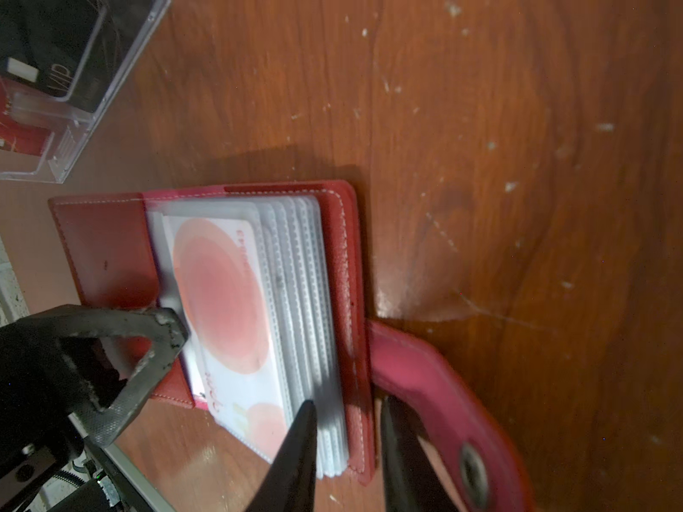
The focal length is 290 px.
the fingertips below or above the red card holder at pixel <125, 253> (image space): below
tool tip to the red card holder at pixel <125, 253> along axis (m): 0.058
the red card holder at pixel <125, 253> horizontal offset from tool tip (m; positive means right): -0.102
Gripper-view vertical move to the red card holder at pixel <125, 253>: up
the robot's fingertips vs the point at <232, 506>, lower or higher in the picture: higher
